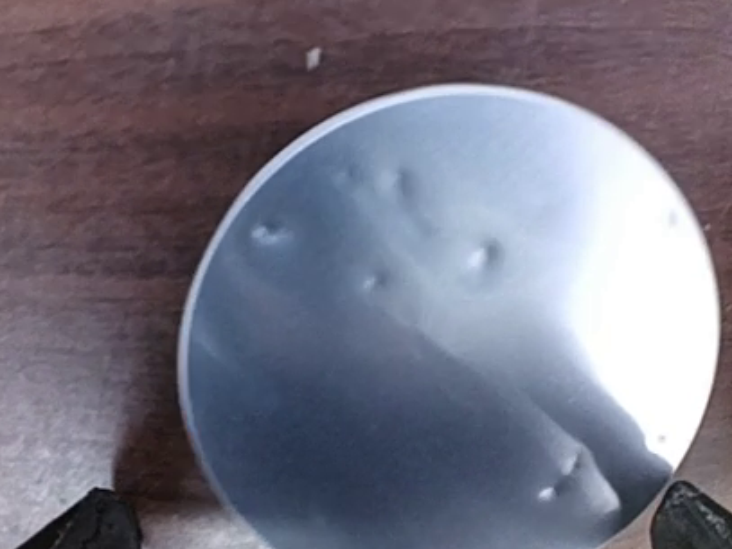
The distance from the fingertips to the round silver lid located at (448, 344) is 4 cm.
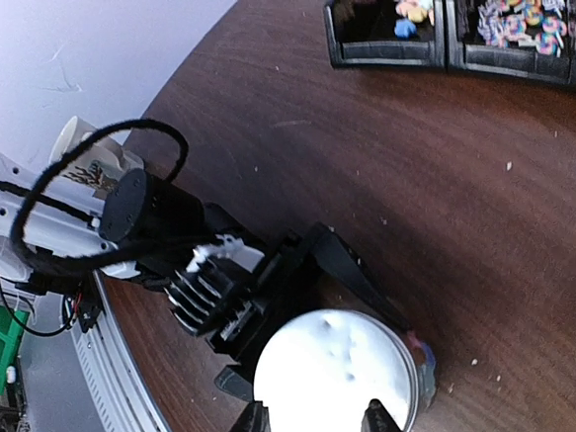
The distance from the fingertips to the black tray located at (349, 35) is 34 cm.
